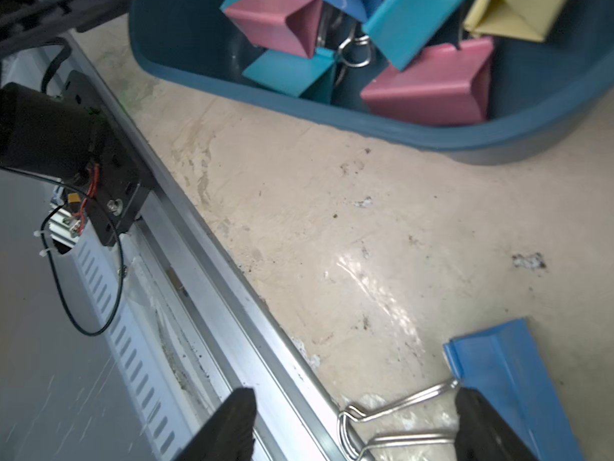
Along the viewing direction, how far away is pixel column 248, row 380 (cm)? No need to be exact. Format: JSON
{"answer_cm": 21}

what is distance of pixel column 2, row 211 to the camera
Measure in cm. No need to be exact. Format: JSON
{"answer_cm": 48}

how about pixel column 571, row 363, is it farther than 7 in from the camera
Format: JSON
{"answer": false}

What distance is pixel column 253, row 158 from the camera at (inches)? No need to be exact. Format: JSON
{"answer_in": 9}

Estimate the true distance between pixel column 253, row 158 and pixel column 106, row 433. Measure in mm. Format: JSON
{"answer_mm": 225}

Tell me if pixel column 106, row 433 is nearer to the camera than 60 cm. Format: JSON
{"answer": true}

